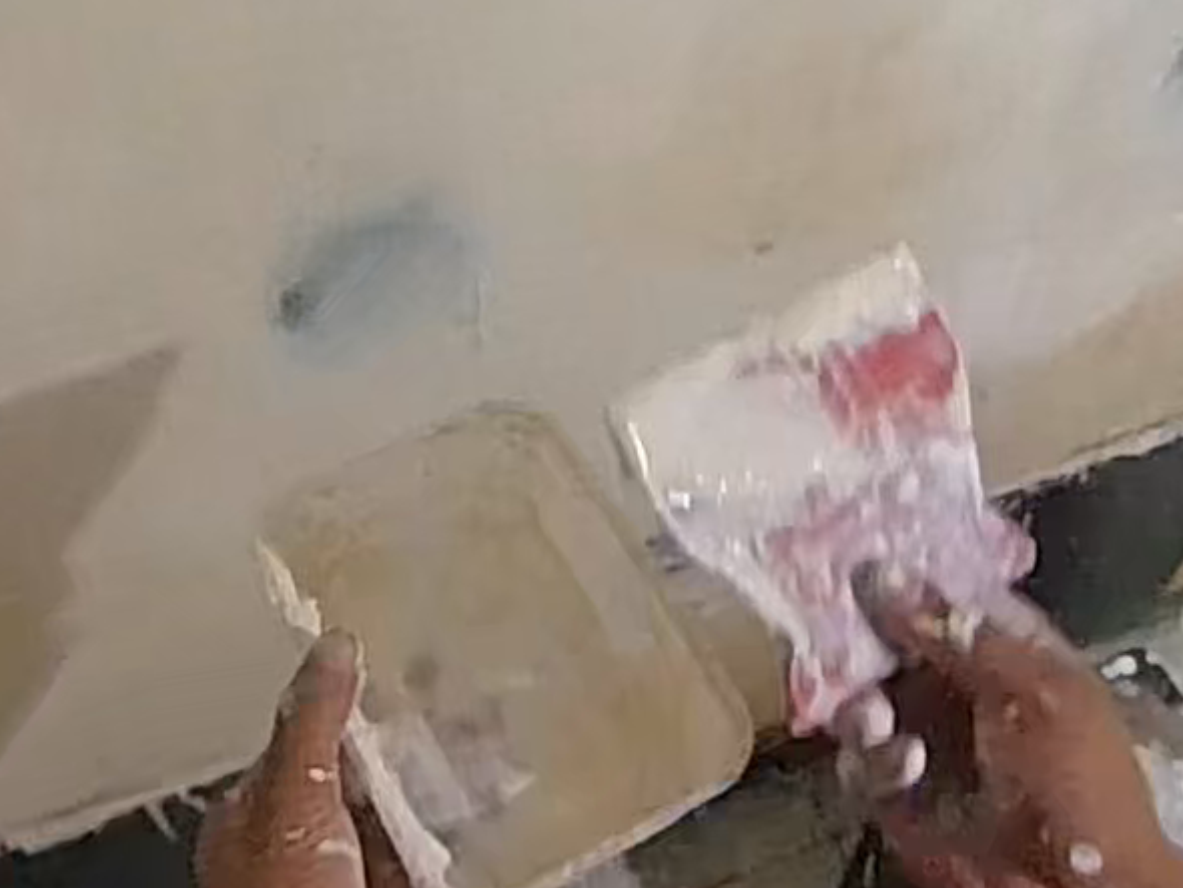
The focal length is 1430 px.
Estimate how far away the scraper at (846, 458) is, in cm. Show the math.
Edges: (710, 346), (890, 675)
Physical size ≈ 11.0 cm
Size in the image = √((890 - 710)² + (675 - 346)²) = 375 px
Depth = focal length × physical size / size in the image = 1430 × 11.0 / 375 = 41.9 cm
